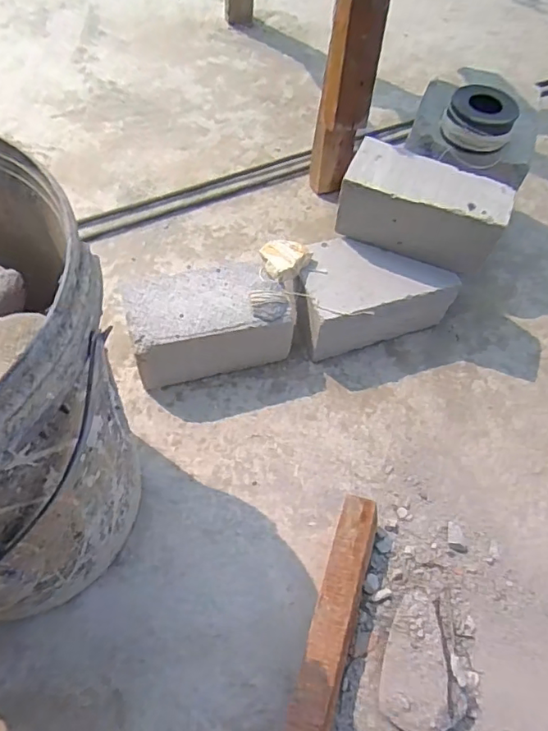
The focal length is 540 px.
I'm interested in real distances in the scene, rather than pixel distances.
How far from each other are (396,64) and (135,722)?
1.233 meters

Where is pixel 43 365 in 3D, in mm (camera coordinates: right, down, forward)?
(-127, 0, 298)

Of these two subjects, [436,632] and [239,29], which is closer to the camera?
[436,632]

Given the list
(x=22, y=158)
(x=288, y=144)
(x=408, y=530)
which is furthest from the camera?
(x=288, y=144)

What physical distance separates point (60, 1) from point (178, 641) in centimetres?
133.3

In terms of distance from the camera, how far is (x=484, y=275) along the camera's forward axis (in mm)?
841

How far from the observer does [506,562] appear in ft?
2.012

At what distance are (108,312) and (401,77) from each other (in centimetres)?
81.0

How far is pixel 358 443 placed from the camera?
685mm

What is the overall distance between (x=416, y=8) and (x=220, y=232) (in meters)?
0.843

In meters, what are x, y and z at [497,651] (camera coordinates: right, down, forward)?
(0.232, 0.297, 0.562)

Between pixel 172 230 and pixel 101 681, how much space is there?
2.036 ft

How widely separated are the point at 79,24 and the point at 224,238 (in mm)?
701

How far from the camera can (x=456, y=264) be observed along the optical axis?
694 mm

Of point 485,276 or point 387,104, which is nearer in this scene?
point 485,276

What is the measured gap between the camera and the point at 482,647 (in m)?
0.567

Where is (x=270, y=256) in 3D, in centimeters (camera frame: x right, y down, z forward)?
(-0.5, -13.4, 66.8)

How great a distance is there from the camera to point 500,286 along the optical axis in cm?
83.4

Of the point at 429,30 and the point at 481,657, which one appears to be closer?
the point at 481,657

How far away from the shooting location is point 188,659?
0.544 metres

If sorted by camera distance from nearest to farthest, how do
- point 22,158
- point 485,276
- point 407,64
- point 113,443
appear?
point 22,158, point 113,443, point 485,276, point 407,64

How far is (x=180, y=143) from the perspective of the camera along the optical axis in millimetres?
979

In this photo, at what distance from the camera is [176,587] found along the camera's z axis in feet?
1.899
